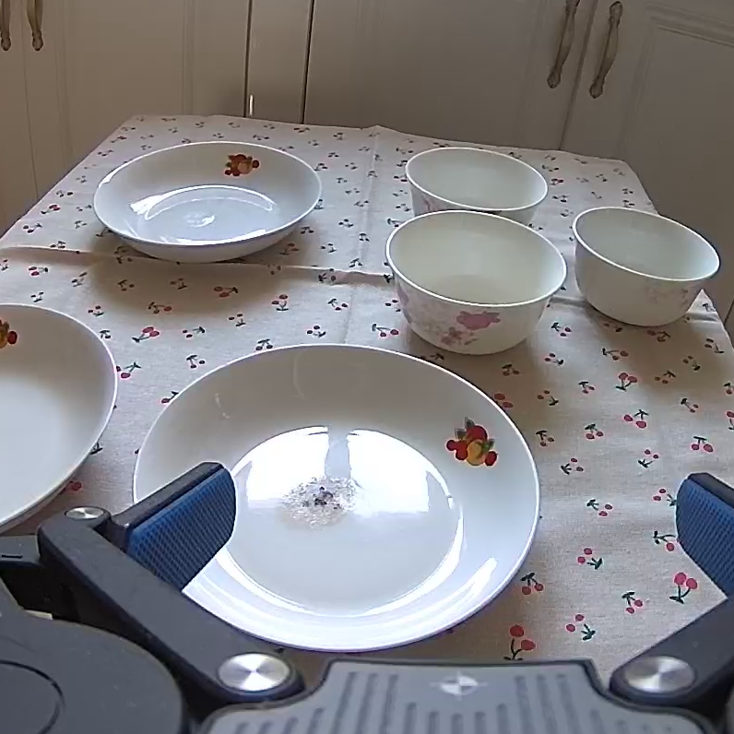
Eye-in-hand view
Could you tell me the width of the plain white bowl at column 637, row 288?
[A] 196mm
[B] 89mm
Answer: [B] 89mm
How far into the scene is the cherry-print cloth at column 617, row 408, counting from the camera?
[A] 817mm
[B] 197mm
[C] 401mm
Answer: [C] 401mm
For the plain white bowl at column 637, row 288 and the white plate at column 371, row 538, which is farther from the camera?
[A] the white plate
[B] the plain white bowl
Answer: [B] the plain white bowl
